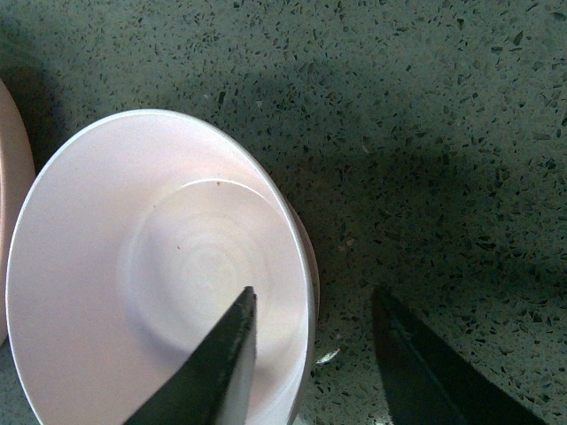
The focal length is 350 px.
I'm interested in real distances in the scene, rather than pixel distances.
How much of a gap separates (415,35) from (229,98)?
75mm

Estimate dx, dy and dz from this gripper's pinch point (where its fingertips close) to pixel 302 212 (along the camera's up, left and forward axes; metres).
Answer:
(0.024, 0.001, 0.035)

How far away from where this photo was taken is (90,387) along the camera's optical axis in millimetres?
141

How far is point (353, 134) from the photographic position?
130 millimetres

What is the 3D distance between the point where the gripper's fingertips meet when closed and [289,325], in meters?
0.040

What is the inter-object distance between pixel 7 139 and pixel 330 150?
0.519 feet

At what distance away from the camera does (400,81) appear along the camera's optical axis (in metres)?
0.125

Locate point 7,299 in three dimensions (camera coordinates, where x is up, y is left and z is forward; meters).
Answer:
(-0.032, 0.105, 0.133)

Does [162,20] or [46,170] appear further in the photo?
[162,20]

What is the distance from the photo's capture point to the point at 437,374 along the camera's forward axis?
0.070m

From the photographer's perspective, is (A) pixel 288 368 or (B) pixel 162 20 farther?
(B) pixel 162 20

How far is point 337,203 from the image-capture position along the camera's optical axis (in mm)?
131

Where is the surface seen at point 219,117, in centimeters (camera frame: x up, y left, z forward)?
(4.3, 2.8, 15.1)

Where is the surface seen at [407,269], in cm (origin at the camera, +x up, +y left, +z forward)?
(-1.8, -4.3, 12.2)

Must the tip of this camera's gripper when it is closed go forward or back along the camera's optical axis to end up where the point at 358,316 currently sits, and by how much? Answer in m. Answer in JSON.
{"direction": "forward", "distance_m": 0.026}

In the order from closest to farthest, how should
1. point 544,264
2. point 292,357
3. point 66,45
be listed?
point 544,264, point 292,357, point 66,45

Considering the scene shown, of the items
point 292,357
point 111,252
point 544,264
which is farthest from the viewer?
point 111,252

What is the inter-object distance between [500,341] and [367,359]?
0.141ft

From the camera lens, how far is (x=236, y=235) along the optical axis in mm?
143

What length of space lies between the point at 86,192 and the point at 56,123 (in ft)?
0.257

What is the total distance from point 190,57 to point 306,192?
8.5 cm

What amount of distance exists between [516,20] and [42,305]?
0.660 feet

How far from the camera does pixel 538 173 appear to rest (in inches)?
4.28

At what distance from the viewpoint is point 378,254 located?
0.125m

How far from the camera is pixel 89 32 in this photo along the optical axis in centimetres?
18.7

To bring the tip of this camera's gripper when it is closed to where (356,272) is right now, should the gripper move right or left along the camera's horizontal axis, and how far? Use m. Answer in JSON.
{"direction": "right", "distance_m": 0.018}

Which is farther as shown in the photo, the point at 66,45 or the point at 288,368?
the point at 66,45
